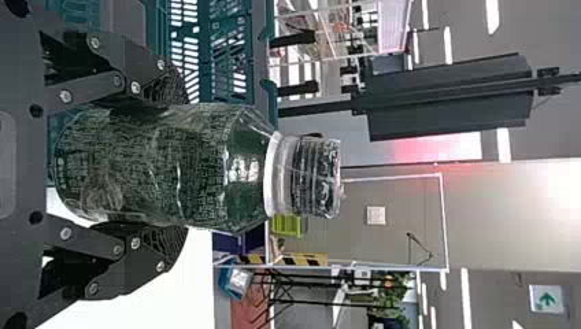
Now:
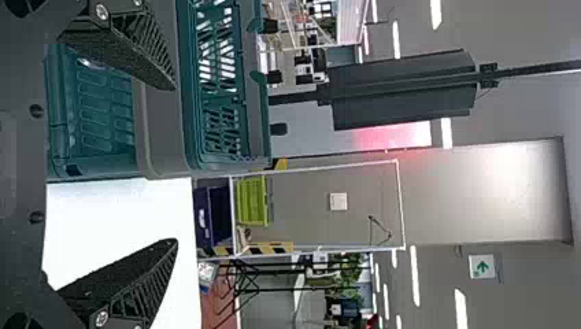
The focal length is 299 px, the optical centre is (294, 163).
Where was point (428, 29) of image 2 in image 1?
[483, 34]
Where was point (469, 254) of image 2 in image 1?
[529, 283]
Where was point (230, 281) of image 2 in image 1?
[265, 290]
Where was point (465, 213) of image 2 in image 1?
[521, 236]
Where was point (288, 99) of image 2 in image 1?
[321, 109]
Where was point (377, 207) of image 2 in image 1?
[418, 224]
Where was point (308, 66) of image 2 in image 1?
[354, 76]
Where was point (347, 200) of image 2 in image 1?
[385, 215]
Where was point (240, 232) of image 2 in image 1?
[273, 241]
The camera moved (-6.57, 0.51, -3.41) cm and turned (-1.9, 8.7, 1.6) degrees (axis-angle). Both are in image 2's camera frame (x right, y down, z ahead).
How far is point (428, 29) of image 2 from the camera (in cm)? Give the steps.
In image 1: (483, 34)
Lens distortion: small
Corrected for the turn = (483, 34) rotated by (1.9, -8.7, -1.6) degrees = (423, 28)
Shift in x = 423 − 428 = -5 px, too small to triangulate
Depth by eye ≈ 427.5 cm
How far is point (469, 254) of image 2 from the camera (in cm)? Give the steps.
In image 1: (529, 283)
Lens distortion: small
Corrected for the turn = (529, 283) rotated by (1.9, -8.7, -1.6) degrees = (463, 255)
Shift in x = 463 − 469 = -6 px, too small to triangulate
Depth by eye ≈ 306.9 cm
